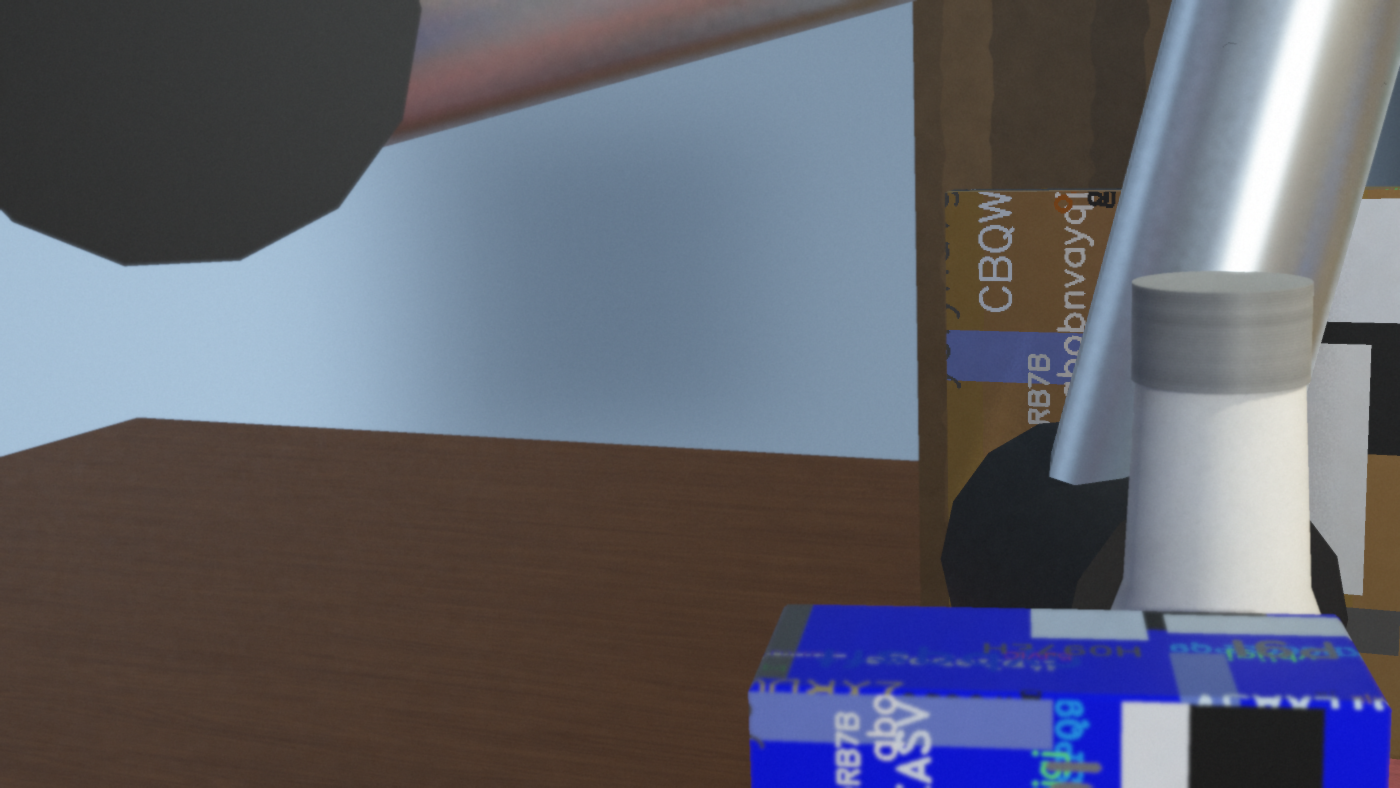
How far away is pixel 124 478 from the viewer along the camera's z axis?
5316 mm

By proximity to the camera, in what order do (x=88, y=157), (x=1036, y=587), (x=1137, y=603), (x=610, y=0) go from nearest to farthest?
(x=88, y=157), (x=1137, y=603), (x=610, y=0), (x=1036, y=587)

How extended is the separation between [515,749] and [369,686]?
47.5 cm

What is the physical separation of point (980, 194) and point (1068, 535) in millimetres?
455

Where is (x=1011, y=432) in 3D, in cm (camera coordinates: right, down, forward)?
(16.3, 2.0, 91.7)

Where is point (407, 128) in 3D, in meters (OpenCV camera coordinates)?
(-0.056, -0.051, 0.338)

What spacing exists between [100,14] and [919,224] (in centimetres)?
331.3

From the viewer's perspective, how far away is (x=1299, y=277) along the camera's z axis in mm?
303

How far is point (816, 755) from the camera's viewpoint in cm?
24.9

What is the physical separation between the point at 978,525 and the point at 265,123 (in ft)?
0.94

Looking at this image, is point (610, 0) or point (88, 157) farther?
point (610, 0)

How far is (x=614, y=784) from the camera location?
9.530 feet

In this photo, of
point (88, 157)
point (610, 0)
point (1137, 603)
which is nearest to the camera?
point (88, 157)

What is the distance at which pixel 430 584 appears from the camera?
13.413ft

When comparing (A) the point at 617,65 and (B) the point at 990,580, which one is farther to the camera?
(B) the point at 990,580

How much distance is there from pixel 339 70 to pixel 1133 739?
164mm

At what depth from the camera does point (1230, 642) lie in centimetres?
26.0

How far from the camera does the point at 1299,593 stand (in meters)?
0.30

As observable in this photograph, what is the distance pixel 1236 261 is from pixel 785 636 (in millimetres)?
244

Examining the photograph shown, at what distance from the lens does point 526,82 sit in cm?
34.2

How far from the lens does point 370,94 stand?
0.29 meters

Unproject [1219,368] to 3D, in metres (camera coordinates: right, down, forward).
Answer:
(0.086, -0.004, 0.290)
